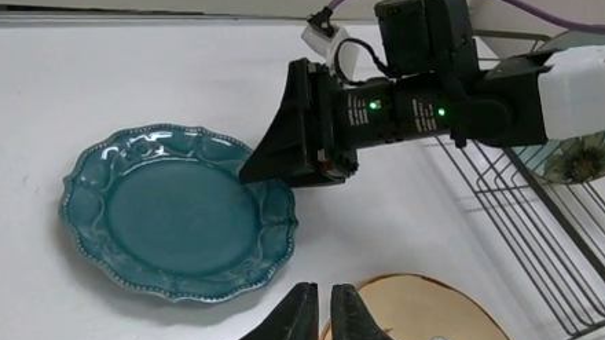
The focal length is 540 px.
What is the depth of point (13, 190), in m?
0.450
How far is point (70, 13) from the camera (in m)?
0.617
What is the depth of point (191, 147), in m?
0.531
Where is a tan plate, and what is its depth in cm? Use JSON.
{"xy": [429, 318], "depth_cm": 50.4}
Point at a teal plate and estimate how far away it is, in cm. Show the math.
Pixel: (157, 208)
Opposite edges: (61, 202), (296, 222)
Size in the image = √((296 − 61)² + (222 − 202)²) = 236 px
Real size ≈ 19.9 cm
Distance = focal length × real size / size in the image = 540 × 19.9 / 236 = 45.5 cm
